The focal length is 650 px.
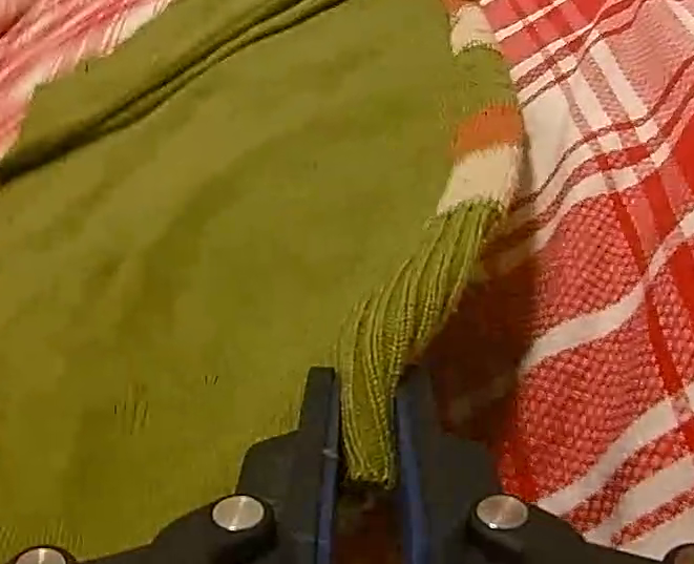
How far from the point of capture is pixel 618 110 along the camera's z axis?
0.19m

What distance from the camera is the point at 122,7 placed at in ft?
2.29

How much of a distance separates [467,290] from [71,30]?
777 mm

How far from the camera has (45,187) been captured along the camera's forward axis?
428 millimetres

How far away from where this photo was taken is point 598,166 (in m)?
0.18

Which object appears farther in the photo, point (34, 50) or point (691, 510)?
point (34, 50)

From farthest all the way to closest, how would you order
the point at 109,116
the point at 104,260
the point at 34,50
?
the point at 34,50 > the point at 109,116 > the point at 104,260

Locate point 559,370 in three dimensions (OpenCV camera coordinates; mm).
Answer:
(54, 23, 158)

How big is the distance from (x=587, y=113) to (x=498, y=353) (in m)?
0.09

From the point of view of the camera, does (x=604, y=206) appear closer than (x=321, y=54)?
Yes

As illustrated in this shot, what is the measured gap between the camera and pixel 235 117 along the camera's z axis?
1.091 feet

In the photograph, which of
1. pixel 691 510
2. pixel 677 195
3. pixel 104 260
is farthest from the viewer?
pixel 104 260

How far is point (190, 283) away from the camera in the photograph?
265 mm

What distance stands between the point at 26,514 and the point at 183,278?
126 mm

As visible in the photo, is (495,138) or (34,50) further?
(34,50)

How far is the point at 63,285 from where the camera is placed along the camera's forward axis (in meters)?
0.32

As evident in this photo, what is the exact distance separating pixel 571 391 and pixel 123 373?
0.18m

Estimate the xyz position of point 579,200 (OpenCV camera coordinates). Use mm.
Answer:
(69, -23, 181)

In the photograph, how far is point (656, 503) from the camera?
12.1 cm

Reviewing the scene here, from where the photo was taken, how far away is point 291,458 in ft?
0.31

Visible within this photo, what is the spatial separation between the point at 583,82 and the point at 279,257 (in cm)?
13.0

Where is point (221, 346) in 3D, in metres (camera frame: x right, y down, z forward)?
(-0.047, 0.024, 0.237)

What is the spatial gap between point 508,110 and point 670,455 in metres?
0.14
